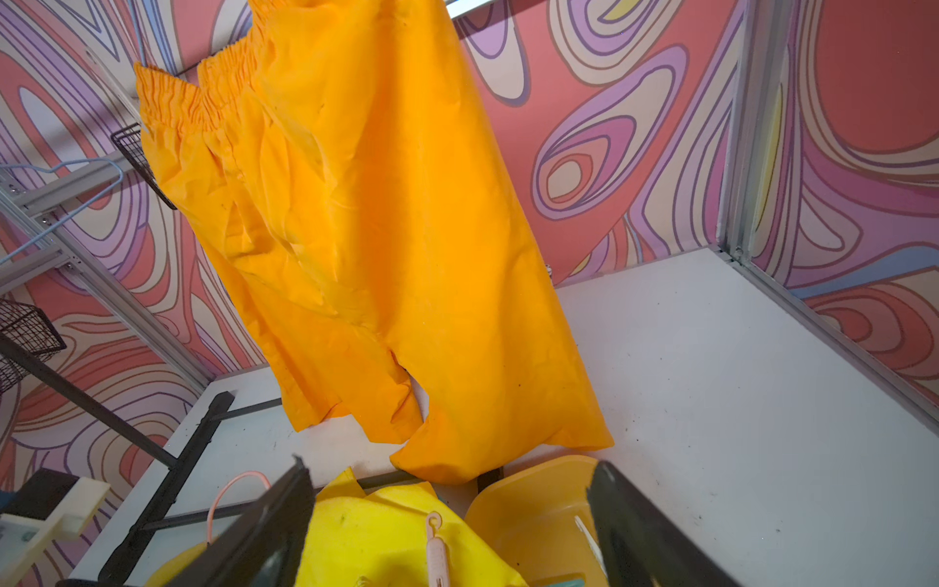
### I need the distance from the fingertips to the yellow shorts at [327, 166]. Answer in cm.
17.7

